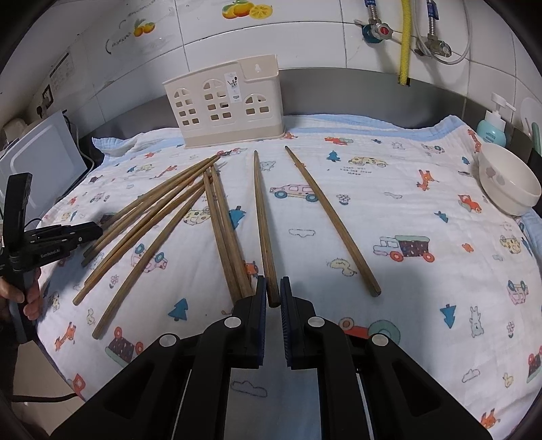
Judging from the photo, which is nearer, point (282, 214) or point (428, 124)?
point (282, 214)

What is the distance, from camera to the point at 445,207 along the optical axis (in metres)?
0.168

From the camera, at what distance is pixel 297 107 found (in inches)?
14.36

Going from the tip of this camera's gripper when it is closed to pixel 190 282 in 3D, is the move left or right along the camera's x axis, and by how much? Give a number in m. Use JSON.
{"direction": "left", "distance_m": 0.065}

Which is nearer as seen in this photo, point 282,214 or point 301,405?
point 301,405

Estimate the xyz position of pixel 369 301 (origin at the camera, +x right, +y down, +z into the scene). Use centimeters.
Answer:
(6.7, 4.8, 12.4)

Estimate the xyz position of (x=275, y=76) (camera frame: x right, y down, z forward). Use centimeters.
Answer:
(0.8, -22.7, 24.7)

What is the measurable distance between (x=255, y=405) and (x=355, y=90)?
0.474m

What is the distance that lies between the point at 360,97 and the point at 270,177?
0.284 m

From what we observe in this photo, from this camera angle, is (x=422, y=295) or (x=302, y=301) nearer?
(x=302, y=301)

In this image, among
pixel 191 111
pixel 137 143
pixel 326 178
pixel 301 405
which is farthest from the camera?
pixel 137 143

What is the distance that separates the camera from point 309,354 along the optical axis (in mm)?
63

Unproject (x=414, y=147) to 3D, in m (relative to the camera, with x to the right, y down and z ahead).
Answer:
(0.238, -0.137, 0.264)

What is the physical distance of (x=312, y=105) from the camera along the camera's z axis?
0.357 metres

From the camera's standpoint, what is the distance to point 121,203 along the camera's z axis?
0.847ft

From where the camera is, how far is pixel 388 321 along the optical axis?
0.111 metres

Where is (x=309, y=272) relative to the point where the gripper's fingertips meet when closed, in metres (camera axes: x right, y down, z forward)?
(0.027, -0.006, 0.018)

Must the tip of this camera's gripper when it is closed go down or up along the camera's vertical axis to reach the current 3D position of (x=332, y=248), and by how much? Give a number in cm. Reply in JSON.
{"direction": "up", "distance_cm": 2.2}

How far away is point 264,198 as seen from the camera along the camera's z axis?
0.699 feet

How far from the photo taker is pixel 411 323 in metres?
0.105

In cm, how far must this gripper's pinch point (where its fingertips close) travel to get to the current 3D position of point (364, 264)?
6.9

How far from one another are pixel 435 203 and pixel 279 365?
0.219 meters

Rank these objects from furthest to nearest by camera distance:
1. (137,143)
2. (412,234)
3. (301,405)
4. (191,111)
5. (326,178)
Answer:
1. (137,143)
2. (191,111)
3. (326,178)
4. (412,234)
5. (301,405)

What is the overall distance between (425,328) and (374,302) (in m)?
0.045

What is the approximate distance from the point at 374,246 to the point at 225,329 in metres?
0.132

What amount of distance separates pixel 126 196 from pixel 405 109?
0.553 m

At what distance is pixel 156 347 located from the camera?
5.7 cm
